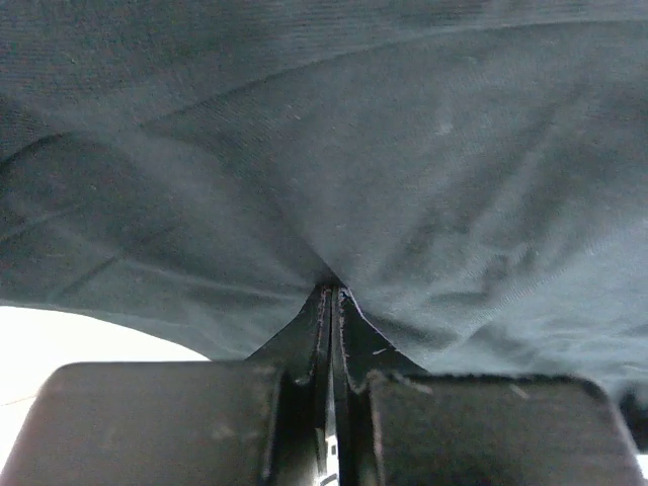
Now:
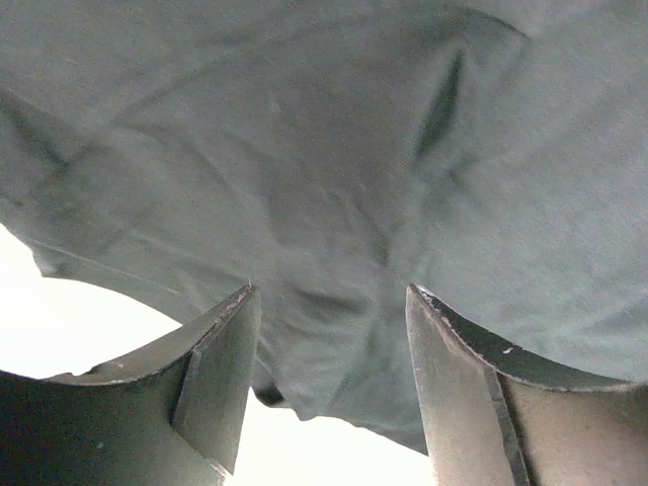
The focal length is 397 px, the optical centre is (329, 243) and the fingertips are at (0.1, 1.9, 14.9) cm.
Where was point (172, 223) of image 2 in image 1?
[195, 248]
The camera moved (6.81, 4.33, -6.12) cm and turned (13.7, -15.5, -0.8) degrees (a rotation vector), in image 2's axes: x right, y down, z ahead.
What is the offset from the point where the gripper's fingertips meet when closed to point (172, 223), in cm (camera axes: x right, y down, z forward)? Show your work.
In image 1: (195, 248)
Lens distortion: small
Without the rotation = (195, 248) rotated by (-13.7, 15.5, 0.8) degrees = (305, 342)
Shift in x = 305 - 172 = 133 px
Pixels from centre = 305 - 329 = -24 px
Depth = (focal length * move right - pixels from centre * move ahead) / shift = (397 * 6.81 - (-24) * (-6.12)) / 133 = (2703.57 - 146.88) / 133 = 2556.69 / 133 = 19.2 cm
Right of the camera = (x - centre x) * depth / focal length = (172 - 329) * 19.2 / 397 = -7.6 cm
Down from the camera = (y - centre y) * depth / focal length = (223 - 243) * 19.2 / 397 = -1.0 cm
From the fingertips = (right, down, depth) - fingertips = (-7.6, -1.0, 19.2) - (0.1, 1.9, 14.9) = (-7.7, -2.9, 4.3) cm
If I closed now, would that point be between the fingertips? no
